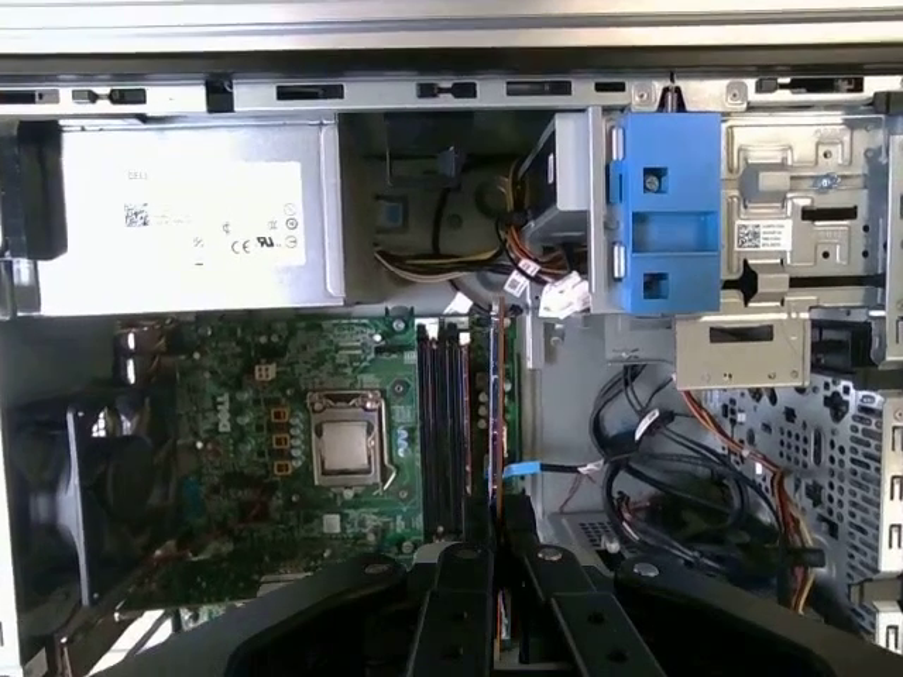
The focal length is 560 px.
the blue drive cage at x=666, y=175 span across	4.3 cm
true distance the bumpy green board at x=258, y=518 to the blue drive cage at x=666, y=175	33.6 cm
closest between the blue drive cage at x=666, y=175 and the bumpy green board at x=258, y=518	the blue drive cage
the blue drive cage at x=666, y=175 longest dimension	8.2 cm
